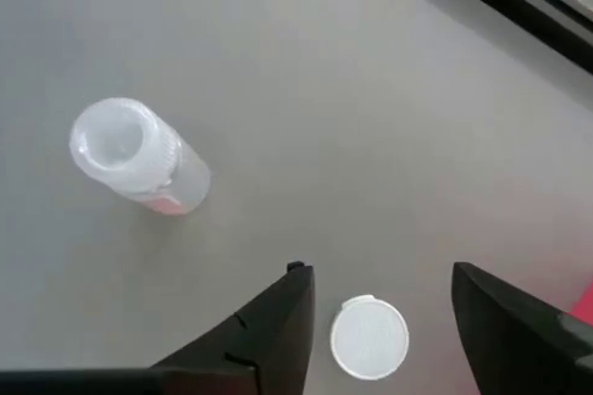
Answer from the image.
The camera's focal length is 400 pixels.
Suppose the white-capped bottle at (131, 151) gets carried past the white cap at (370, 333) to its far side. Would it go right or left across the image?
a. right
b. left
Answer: a
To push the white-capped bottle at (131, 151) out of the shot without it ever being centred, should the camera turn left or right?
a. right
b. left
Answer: a
